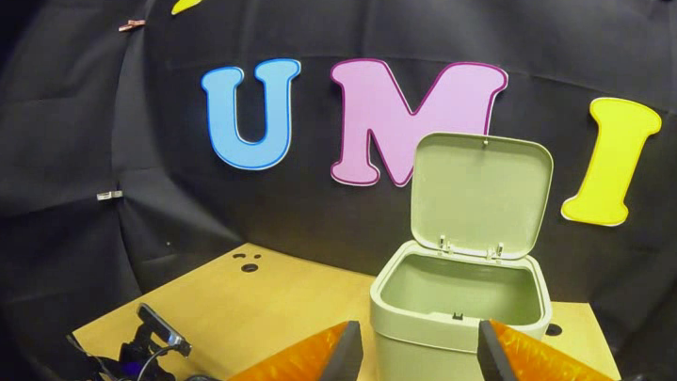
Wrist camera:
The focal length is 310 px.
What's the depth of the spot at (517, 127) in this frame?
About 467 millimetres.
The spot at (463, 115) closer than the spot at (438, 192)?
No
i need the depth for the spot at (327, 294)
It's roughly 742 millimetres from the lens.
